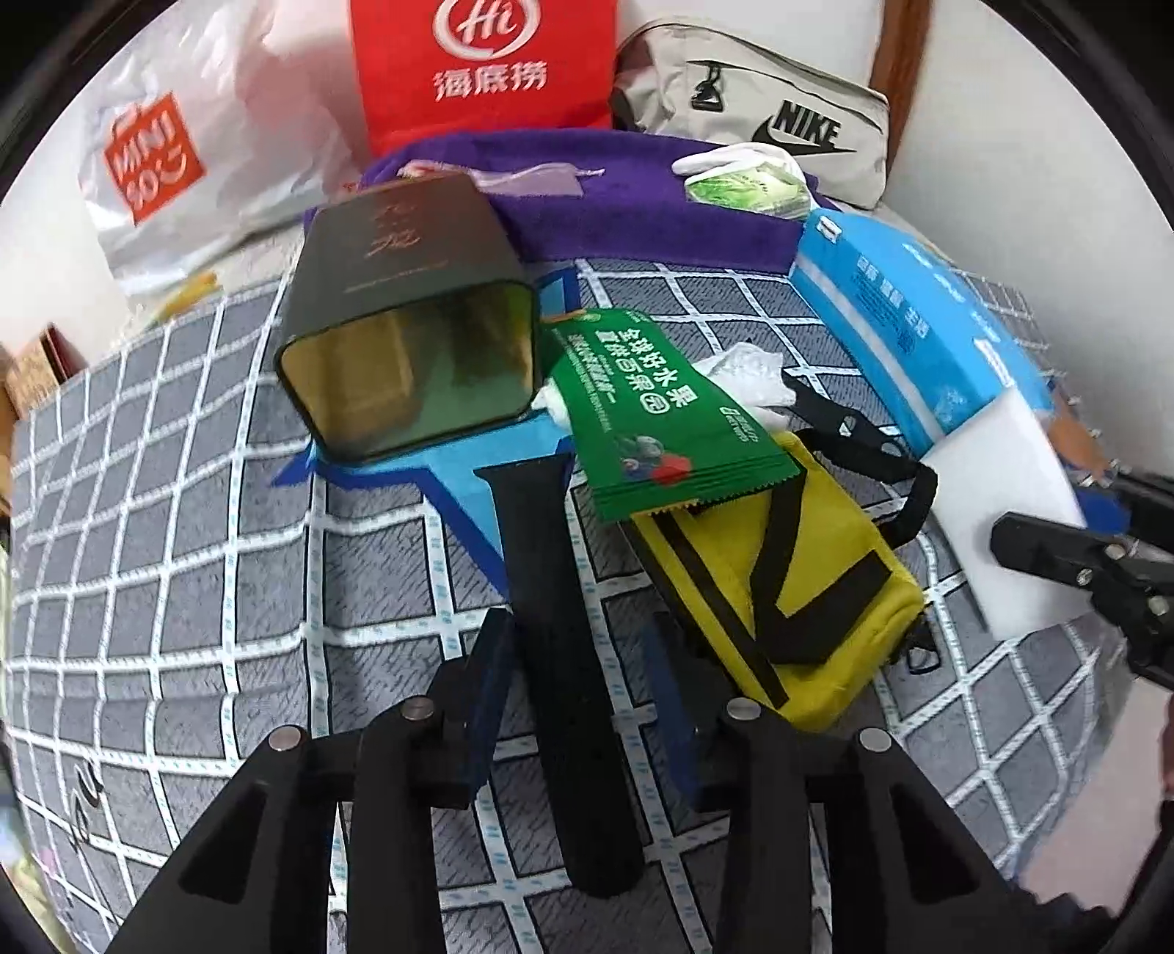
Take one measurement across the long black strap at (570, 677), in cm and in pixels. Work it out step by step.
True span ≈ 2.0 cm
Endpoints: (527, 686), (603, 672)
Apparent span = √((603 − 527)² + (686 − 672)²) = 77 px
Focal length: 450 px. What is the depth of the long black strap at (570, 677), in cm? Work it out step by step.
Depth = focal length × true span / apparent span = 450 × 2.0 / 77 = 11.7 cm
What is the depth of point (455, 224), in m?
0.126
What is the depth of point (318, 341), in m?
0.102
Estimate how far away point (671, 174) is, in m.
0.304
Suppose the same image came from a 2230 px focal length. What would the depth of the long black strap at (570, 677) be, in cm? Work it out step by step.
Depth = focal length × true span / apparent span = 2230 × 2.0 / 77 = 57.9 cm
